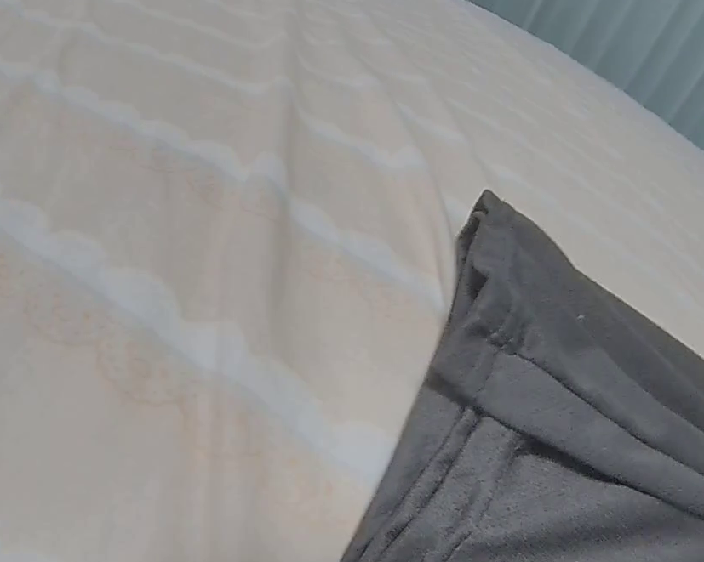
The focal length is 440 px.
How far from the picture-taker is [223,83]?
0.238 m

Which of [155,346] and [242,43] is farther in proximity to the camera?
[242,43]

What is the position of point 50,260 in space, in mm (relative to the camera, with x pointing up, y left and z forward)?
(10, 93, 122)

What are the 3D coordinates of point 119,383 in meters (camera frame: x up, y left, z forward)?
(-0.024, 0.060, 0.103)

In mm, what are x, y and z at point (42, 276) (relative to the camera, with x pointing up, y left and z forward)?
(5, 92, 117)

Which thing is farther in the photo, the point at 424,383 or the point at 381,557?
the point at 424,383

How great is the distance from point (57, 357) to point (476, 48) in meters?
0.625

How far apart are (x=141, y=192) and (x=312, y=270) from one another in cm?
7.0

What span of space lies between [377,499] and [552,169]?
0.292 m

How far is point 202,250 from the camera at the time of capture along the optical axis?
14.3cm

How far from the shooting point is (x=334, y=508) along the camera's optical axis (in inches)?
3.79

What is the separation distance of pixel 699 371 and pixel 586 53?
151.6 cm

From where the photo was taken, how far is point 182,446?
9.6 cm

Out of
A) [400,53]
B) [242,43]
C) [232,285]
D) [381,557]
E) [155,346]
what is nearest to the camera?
[381,557]

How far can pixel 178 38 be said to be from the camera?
274 millimetres

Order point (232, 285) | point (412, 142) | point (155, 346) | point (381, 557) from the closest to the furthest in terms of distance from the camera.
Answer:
point (381, 557) < point (155, 346) < point (232, 285) < point (412, 142)

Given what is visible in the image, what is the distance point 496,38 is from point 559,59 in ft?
0.923

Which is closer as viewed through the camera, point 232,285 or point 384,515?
point 384,515

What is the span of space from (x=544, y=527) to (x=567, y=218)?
0.207 m

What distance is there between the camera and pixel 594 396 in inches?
5.06

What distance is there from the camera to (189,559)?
0.078m

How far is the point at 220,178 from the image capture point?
0.566 ft

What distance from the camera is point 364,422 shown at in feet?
0.388
